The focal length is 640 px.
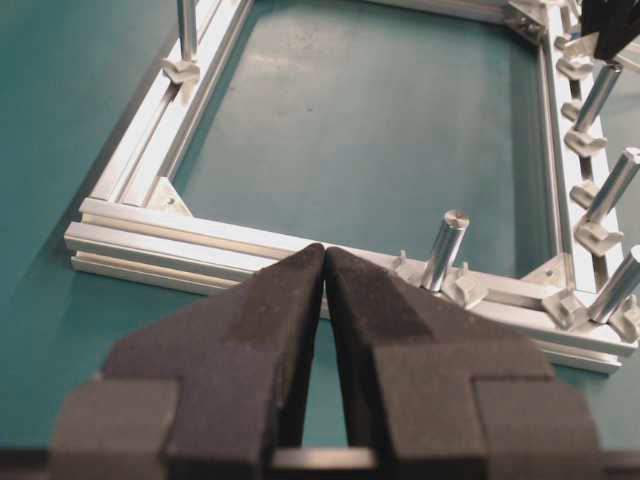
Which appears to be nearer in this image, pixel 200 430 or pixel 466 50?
pixel 200 430

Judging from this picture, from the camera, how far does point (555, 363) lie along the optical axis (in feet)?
1.134

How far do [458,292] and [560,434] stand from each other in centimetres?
28.0

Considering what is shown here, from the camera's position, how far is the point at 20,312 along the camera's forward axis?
33.9 cm

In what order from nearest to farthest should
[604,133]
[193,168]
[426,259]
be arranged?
[426,259] → [193,168] → [604,133]

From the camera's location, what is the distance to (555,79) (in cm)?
47.3

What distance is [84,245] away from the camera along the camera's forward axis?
1.131 feet

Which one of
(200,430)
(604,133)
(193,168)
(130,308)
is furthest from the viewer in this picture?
(604,133)

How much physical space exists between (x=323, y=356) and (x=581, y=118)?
0.241 m

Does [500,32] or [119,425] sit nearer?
[119,425]

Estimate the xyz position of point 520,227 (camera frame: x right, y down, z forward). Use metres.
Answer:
(0.137, -0.006, 0.410)

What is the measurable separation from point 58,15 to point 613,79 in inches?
16.49

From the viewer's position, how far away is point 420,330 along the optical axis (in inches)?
3.41

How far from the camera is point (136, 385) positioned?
0.072 metres

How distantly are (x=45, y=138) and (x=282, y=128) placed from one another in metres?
0.160

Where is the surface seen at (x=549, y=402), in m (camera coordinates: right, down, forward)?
(0.026, 0.018, 0.070)

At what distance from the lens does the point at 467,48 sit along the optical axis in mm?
534

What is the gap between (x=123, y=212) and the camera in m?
0.353

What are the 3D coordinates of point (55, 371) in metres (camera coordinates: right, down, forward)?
(-0.127, 0.068, 0.319)

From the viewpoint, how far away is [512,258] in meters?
0.393

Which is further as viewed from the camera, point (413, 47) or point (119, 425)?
point (413, 47)

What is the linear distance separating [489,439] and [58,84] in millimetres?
461

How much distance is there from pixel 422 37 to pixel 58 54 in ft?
0.963
